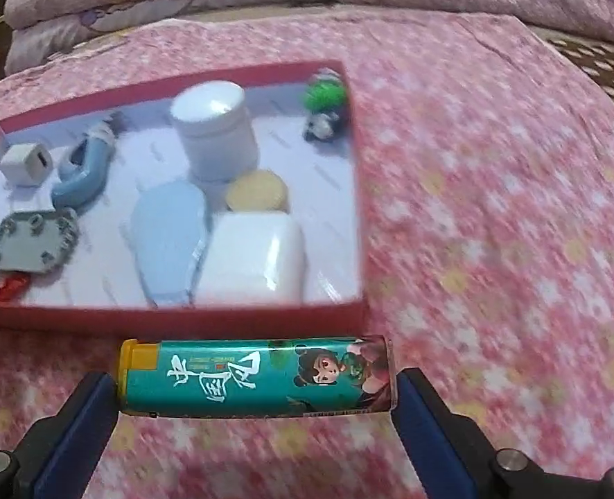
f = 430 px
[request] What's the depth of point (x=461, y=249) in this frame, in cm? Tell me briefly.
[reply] Along the camera's viewing axis, point (x=461, y=249) is 19.1 cm out.
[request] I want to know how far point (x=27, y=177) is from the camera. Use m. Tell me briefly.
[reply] Point (x=27, y=177) has a depth from the camera of 0.244 m.
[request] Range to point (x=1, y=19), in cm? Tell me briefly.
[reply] In this image, the depth of point (x=1, y=19) is roughly 109.1 cm.
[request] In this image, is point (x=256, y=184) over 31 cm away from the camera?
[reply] no
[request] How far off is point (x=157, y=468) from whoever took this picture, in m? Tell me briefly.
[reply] Measured from the camera, point (x=157, y=468) is 0.143 m away.
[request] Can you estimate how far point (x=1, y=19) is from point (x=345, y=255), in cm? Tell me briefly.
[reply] Taking depth into account, point (x=345, y=255) and point (x=1, y=19) are 166.3 cm apart.
